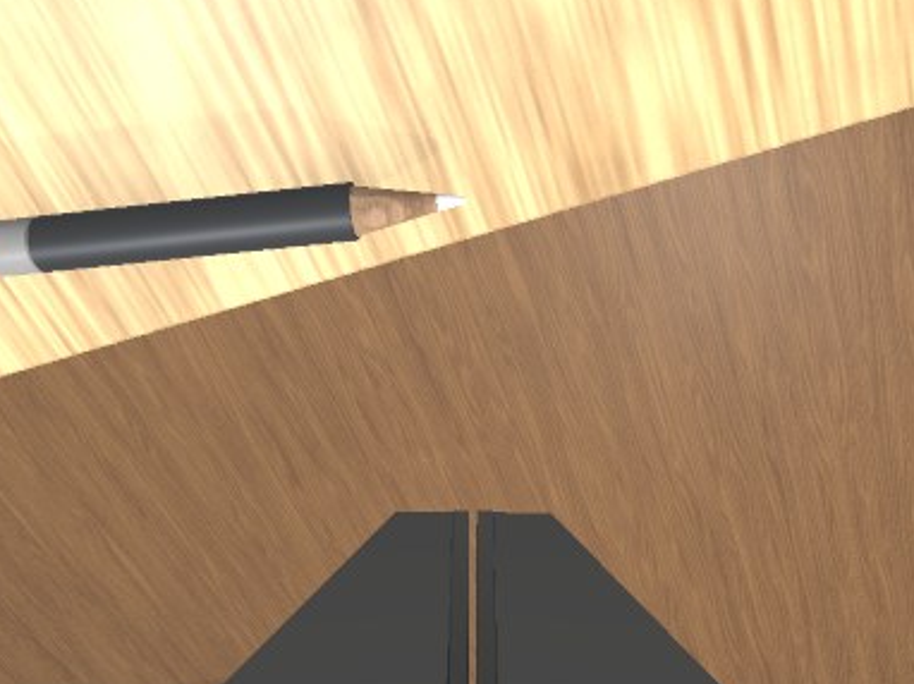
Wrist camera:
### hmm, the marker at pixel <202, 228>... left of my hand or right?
left

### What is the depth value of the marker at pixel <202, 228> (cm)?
28.8 cm

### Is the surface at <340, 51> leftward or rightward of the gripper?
left

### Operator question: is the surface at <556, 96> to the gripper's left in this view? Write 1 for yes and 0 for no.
0

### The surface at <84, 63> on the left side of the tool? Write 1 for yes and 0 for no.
1

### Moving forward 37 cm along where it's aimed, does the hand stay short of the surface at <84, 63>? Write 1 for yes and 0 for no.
0

